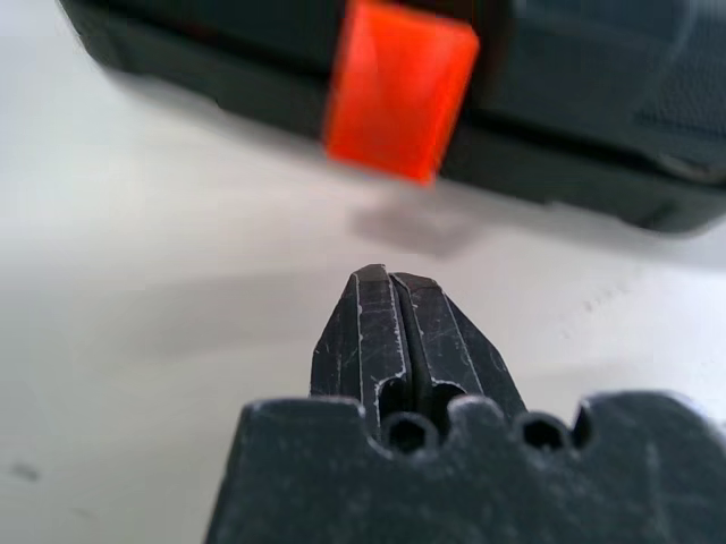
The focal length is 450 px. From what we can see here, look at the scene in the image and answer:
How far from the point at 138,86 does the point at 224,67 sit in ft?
0.134

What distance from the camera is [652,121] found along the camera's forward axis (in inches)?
4.46

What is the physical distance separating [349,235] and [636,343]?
8.8cm

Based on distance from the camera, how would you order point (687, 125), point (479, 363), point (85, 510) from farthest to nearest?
1. point (687, 125)
2. point (85, 510)
3. point (479, 363)

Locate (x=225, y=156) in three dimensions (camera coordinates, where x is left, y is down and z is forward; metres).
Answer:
(0.042, -0.035, 0.141)

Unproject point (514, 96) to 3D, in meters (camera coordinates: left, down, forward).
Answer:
(-0.039, -0.044, 0.114)

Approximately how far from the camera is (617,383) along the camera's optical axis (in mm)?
121

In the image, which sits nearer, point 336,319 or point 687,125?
point 336,319

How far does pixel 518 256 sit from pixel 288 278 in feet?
0.229

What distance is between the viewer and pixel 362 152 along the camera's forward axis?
111 millimetres

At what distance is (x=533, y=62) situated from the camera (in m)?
0.105

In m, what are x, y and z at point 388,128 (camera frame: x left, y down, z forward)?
(-0.007, -0.033, 0.106)

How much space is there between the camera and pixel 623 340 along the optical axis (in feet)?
0.421

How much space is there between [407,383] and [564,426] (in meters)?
0.021

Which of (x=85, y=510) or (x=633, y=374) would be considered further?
(x=633, y=374)

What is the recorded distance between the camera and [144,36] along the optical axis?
133 mm

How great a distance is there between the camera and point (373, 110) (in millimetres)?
104

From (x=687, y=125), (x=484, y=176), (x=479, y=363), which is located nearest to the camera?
(x=479, y=363)

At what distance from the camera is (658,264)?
5.70 inches

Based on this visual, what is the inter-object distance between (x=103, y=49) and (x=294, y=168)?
0.075 m

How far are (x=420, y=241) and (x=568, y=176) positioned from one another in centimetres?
4.9

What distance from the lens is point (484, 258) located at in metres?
0.135

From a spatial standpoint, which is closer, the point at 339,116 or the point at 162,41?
the point at 339,116
